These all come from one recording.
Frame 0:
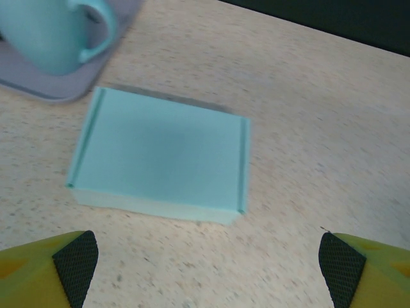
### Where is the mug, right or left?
left

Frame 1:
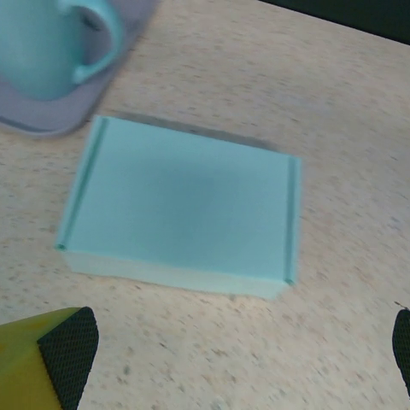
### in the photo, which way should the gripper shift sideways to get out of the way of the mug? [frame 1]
right

